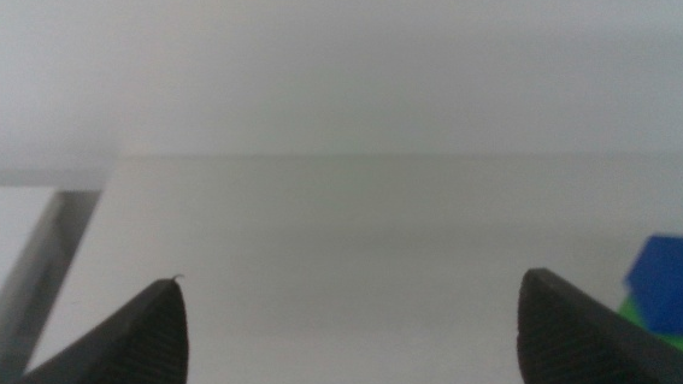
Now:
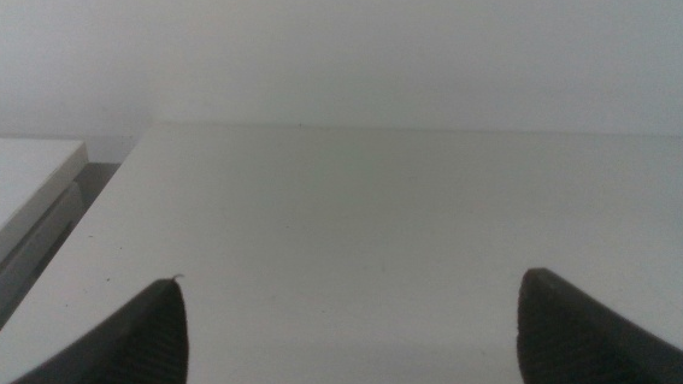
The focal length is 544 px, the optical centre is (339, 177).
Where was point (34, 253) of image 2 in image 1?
[27, 305]
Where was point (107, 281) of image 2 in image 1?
hidden
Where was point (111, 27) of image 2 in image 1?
[71, 81]
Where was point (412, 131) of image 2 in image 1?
[356, 160]
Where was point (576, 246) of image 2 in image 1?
[482, 288]
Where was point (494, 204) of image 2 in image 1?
[420, 244]
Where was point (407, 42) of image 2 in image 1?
[348, 87]
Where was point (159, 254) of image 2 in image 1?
hidden
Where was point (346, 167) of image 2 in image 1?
[296, 208]
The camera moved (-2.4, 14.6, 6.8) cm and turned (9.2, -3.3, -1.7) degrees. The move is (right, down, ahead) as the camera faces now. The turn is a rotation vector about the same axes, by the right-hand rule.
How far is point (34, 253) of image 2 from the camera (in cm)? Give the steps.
Same point in image 1: (27, 305)
Lens distortion: small
With the camera's turn undone = (27, 305) rotated by (-9.2, 3.3, 1.7) degrees = (48, 387)
Parallax in y = 387 - 253 = 134 px
Pixels from centre = 387 - 177 = 210 px
Depth = (focal length · move down - pixels from centre · move ahead) / parallax = (544 · 14.6 - 210 · 6.8) / 134 = (7942.4 - 1428) / 134 = 6514.4 / 134 = 48.6 cm
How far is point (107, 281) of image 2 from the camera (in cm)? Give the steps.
Same point in image 1: hidden, so can't triangulate
Depth by eye ≈ 39.4 cm
